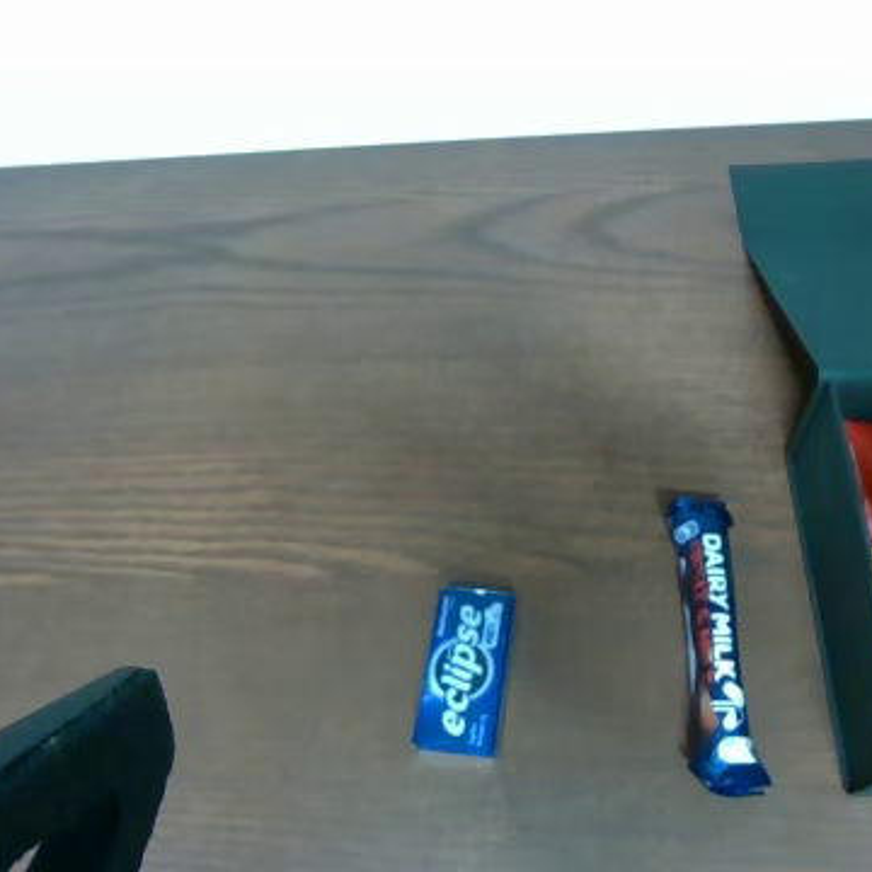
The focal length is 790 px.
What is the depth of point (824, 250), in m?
0.51
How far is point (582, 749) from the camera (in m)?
0.38
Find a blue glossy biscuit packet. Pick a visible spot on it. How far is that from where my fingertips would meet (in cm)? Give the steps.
Where the fingertips would meet: pixel (514, 714), depth: about 9.5 cm
Blue glossy biscuit packet: pixel (723, 759), depth: about 35.1 cm
Ahead = object depth - fingertip depth = 35.1 - 9.5 = 25.6 cm
Right of the fingertips: about 9.1 cm
Down from the fingertips: about 11.1 cm
Total distance = sqrt(ahead^2 + right^2 + down^2) = sqrt(25.6^2 + 9.1^2 + 11.1^2) = 29.3 cm
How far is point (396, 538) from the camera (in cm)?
44.3
